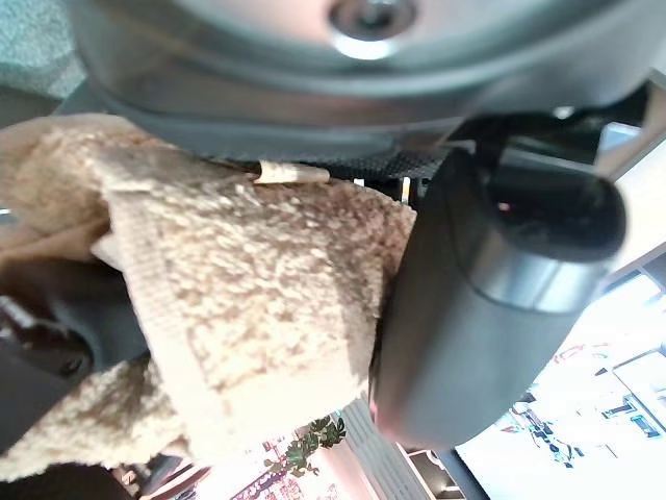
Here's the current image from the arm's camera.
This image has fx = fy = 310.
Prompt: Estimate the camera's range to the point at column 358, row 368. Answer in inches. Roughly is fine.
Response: ~3 inches

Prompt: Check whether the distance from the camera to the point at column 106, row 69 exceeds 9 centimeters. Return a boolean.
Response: false

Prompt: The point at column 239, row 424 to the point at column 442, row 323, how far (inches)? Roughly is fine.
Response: ~2 inches

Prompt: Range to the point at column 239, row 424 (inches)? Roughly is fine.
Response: ~3 inches

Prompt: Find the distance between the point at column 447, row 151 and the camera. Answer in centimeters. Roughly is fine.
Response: ~6 centimeters

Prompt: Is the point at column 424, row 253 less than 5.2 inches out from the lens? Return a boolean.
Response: true

